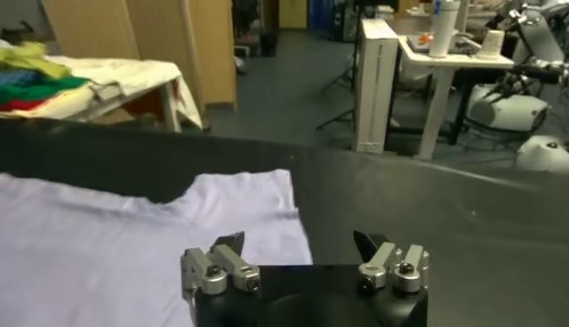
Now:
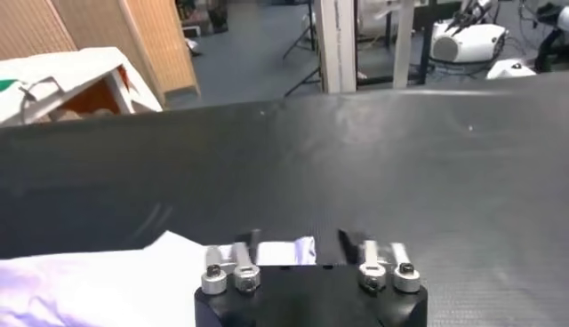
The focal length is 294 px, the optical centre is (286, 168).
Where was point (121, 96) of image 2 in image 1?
[168, 105]
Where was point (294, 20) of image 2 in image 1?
[339, 58]
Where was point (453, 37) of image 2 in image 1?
[492, 104]
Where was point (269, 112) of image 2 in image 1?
[298, 158]
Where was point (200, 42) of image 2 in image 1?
[247, 62]
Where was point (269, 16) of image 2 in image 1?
[317, 50]
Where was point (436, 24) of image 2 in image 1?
[476, 87]
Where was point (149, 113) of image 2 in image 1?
[192, 134]
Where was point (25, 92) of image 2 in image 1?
[94, 92]
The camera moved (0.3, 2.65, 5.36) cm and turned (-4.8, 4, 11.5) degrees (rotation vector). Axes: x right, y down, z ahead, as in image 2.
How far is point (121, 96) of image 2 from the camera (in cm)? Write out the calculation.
Same point in image 1: (168, 105)
Lens distortion: small
Without the rotation = (168, 105) rotated by (4.8, -4, -11.5) degrees = (128, 105)
Shift in y = 105 - 96 = 9 px, too small to triangulate
Depth by eye ≈ 110.5 cm
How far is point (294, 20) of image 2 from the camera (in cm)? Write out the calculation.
Same point in image 1: (339, 58)
Lens distortion: small
Without the rotation = (339, 58) rotated by (4.8, -4, -11.5) degrees = (294, 23)
Shift in y = 23 - 20 = 3 px, too small to triangulate
Depth by eye ≈ 440.7 cm
